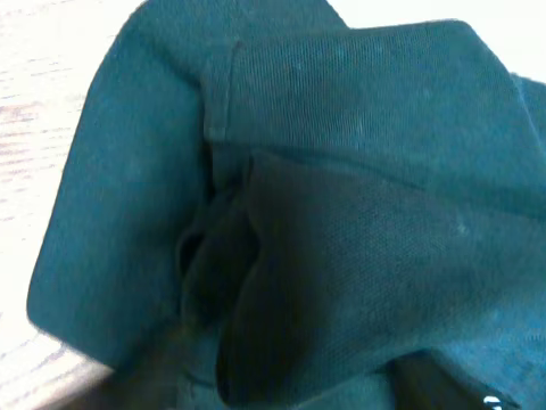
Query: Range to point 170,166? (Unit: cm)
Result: 16.5 centimetres.
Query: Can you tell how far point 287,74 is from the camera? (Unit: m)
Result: 0.142 metres.
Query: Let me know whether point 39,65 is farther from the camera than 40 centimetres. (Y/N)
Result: N.
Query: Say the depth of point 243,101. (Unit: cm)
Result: 14.6 centimetres.
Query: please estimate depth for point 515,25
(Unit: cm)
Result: 17.3 centimetres.
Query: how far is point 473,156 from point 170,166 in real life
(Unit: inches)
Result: 5.0 inches.
